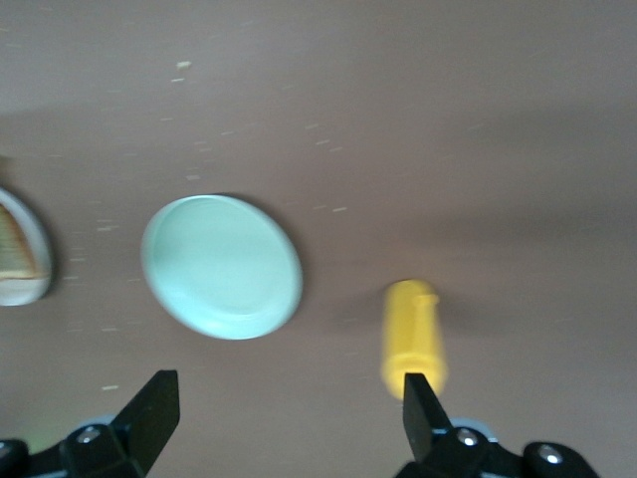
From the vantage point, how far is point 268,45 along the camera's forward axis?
38.4 centimetres

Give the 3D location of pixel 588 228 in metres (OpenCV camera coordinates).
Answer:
(0.275, -0.013, 0.393)

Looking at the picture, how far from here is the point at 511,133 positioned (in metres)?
0.374

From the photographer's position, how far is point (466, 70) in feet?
1.181

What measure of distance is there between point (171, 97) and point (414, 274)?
34.0 centimetres

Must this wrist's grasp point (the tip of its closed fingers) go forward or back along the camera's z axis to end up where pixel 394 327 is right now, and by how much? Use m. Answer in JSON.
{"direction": "forward", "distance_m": 0.219}

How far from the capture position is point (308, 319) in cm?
50.7

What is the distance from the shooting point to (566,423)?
493mm

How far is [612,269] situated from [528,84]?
0.216 m

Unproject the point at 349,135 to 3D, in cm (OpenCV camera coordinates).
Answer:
(3.0, -11.0, 40.4)

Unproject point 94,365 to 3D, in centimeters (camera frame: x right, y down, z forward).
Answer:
(-37.2, 20.5, 62.5)

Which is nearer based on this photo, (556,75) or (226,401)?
(556,75)

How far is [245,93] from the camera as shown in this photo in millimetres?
407

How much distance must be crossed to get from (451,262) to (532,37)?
23.1cm

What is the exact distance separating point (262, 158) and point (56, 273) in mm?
375

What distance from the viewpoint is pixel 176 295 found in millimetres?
514

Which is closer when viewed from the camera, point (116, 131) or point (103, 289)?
point (116, 131)

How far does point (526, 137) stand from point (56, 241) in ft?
1.983

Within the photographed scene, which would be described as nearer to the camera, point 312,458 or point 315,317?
point 315,317

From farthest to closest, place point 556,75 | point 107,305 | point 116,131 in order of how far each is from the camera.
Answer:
1. point 107,305
2. point 116,131
3. point 556,75

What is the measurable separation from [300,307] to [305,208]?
13.6cm

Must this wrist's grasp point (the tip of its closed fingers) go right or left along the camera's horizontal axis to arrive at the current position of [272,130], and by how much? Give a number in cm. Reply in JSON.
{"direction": "left", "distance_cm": 4.2}

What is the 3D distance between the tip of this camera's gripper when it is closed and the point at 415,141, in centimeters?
30.1

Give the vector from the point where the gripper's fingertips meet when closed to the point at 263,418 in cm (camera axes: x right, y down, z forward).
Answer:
(-8.0, 21.7, 43.3)

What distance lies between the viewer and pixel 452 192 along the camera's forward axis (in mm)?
407

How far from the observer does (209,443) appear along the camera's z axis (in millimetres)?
644

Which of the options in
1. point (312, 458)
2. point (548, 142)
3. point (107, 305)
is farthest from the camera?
point (312, 458)
